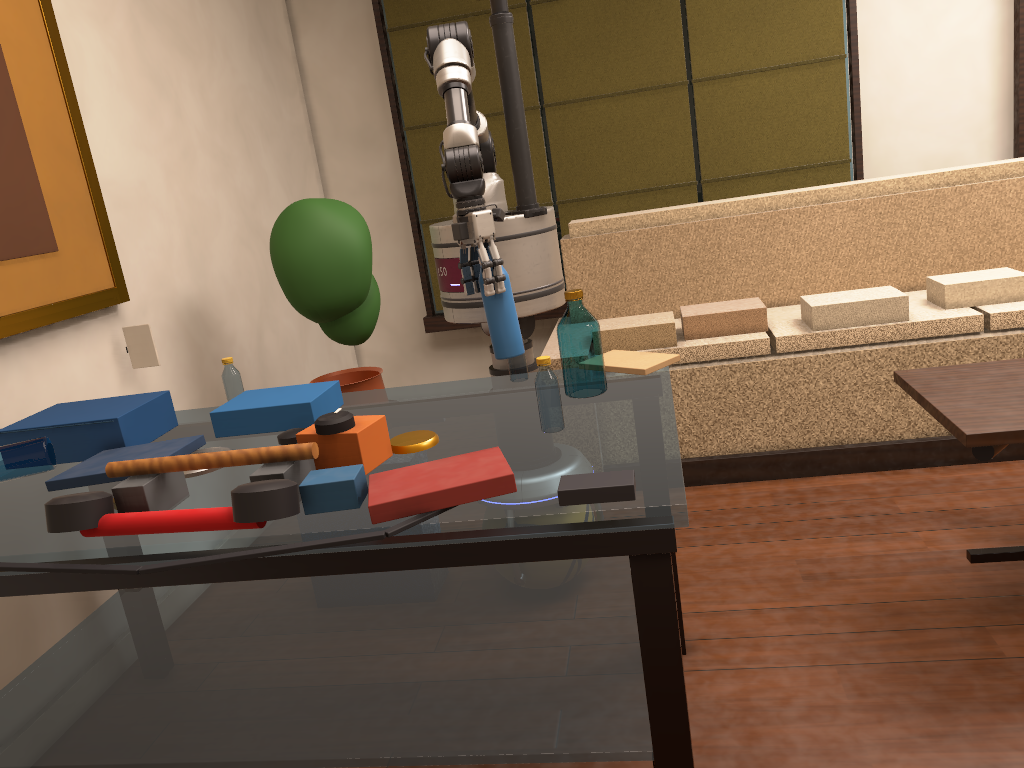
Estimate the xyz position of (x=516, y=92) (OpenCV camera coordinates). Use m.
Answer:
(0.011, -0.719, 2.057)

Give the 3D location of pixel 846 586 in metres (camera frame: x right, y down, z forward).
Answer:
(0.904, 0.547, 2.252)

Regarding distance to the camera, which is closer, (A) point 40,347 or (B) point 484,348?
(A) point 40,347

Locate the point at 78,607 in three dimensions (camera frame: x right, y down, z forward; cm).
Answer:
(-117.1, 60.4, 225.1)

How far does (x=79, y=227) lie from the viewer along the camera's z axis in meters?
2.347

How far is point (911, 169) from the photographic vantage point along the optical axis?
383.7 centimetres

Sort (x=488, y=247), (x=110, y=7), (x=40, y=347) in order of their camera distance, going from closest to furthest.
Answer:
(x=488, y=247), (x=40, y=347), (x=110, y=7)

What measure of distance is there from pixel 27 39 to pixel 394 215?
214.4 centimetres

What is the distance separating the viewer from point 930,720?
67.47 inches

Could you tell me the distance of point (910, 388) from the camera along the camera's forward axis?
2.079m

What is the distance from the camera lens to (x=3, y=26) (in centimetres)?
214.1

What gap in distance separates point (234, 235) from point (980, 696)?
2888 millimetres

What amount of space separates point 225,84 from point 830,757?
124.16 inches

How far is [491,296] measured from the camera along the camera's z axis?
70.79 inches

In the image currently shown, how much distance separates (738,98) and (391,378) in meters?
2.212

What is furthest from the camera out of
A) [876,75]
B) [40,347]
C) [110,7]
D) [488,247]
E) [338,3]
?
[338,3]

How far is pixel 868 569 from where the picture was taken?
2.319 m

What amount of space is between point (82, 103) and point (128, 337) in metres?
0.708

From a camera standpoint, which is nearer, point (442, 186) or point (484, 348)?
point (442, 186)

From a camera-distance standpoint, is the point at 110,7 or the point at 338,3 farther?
the point at 338,3

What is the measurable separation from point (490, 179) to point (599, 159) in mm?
1821

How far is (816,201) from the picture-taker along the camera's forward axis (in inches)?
130.50

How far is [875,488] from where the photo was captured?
2.814 metres
